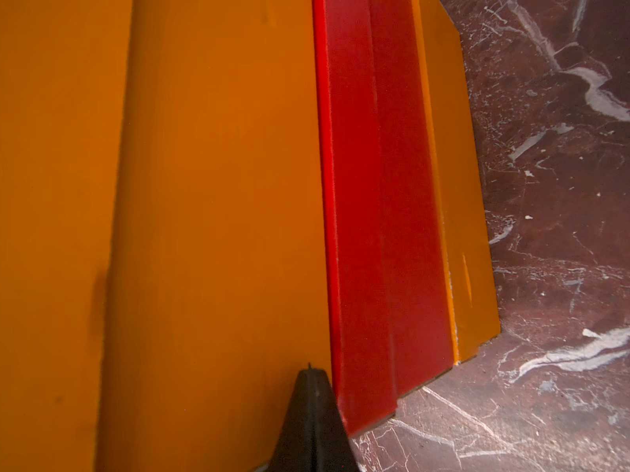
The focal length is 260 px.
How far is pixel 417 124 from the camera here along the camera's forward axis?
20.5cm

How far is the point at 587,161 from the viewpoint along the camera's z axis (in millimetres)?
235

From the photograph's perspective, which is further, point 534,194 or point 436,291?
point 534,194

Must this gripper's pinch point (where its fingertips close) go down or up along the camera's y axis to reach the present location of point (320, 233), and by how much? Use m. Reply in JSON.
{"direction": "up", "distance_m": 0.050}

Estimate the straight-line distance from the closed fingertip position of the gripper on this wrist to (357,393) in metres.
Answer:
0.031

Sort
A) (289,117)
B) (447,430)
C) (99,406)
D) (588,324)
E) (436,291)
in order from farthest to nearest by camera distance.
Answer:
(447,430) > (588,324) > (436,291) > (289,117) > (99,406)

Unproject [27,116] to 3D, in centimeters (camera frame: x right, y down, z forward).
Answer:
(-6.3, -2.4, 5.6)

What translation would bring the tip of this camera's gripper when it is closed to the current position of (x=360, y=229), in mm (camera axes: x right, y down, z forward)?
(24, -53, 38)

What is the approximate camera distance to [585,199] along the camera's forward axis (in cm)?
23.5

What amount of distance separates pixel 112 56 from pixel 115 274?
53 mm

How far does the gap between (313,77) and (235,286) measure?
0.099m

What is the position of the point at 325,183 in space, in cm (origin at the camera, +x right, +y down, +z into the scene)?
(0.5, -2.3, 12.4)

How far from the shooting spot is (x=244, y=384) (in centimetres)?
8.4

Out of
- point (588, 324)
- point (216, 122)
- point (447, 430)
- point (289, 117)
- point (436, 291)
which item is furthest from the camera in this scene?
point (447, 430)

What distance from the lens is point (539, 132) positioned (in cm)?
26.1

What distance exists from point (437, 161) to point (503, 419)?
0.793 ft

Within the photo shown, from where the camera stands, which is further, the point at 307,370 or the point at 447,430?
the point at 447,430

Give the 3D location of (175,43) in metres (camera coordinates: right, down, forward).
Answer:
(-0.043, -0.056, 0.080)

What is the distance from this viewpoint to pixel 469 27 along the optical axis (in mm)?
317

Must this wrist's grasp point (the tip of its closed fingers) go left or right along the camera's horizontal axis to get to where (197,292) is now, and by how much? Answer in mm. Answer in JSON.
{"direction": "left", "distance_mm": 33}

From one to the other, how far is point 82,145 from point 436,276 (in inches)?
7.78

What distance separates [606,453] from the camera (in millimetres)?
215

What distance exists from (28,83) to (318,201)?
0.299 feet

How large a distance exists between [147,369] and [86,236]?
0.034 metres

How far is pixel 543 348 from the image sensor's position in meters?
0.247

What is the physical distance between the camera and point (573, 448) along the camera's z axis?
228 mm
